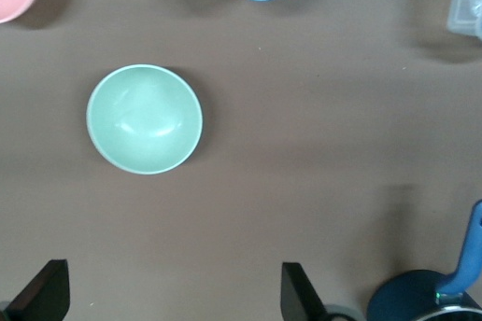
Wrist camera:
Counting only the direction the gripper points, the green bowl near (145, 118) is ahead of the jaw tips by 12.4 in.
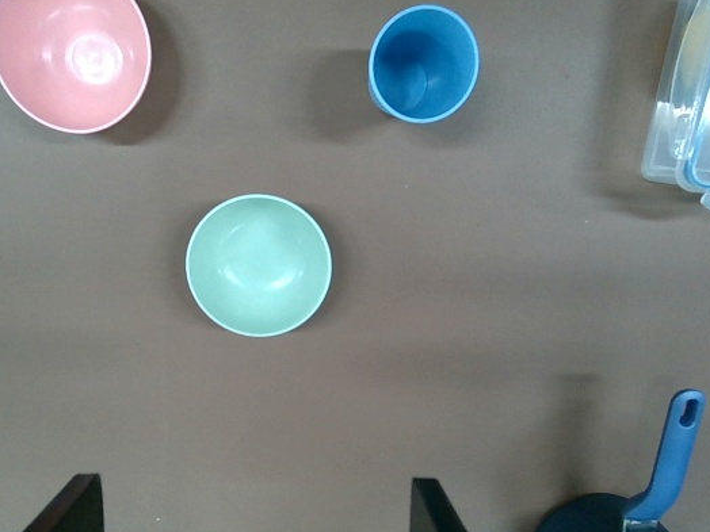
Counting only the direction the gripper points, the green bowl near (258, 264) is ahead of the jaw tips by 14.8 in.
